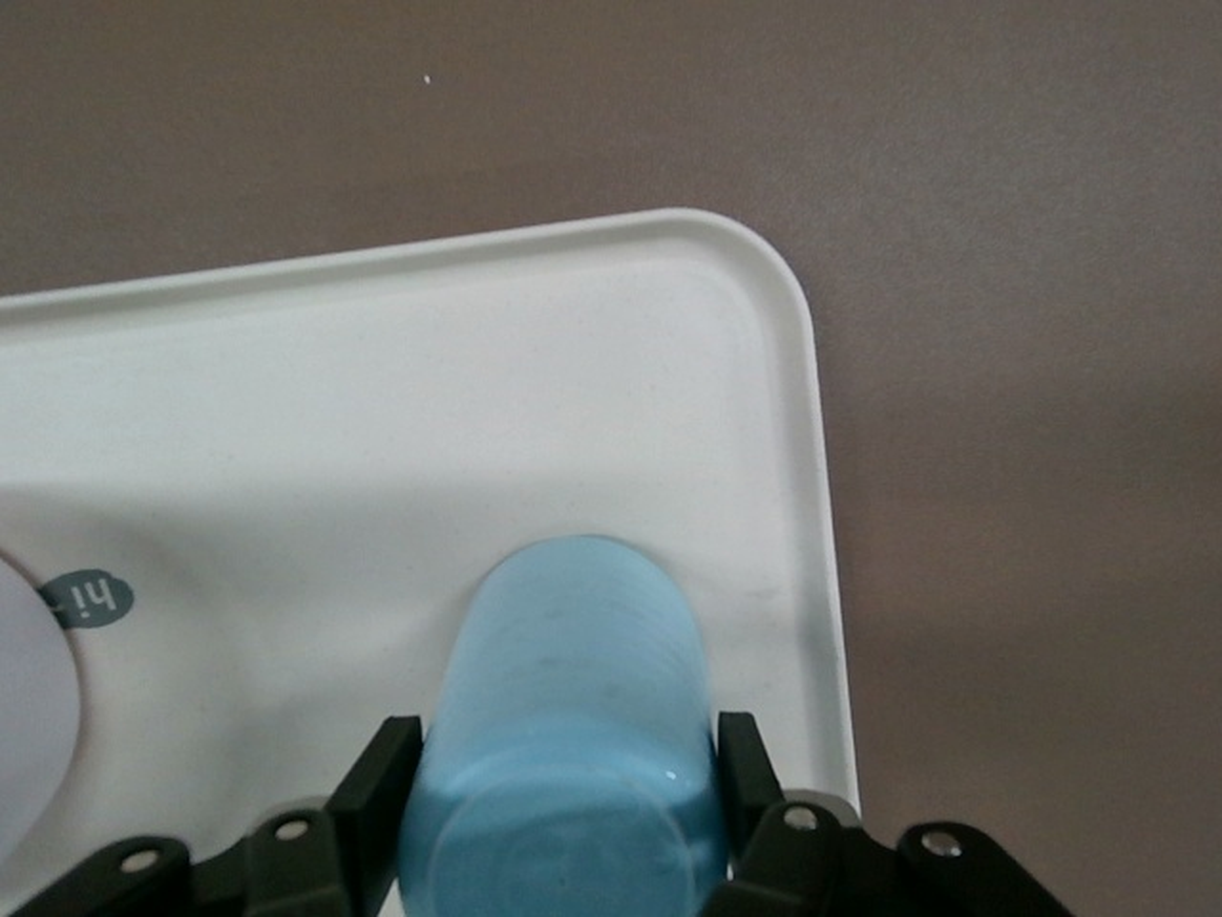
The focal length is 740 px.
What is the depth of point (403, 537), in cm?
19.8
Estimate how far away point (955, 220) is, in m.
0.195
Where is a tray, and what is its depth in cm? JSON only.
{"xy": [287, 457], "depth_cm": 19.4}
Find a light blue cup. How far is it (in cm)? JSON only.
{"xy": [562, 801], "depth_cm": 11.8}
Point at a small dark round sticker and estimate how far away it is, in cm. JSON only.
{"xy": [83, 597], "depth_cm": 19.6}
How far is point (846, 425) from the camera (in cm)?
20.0
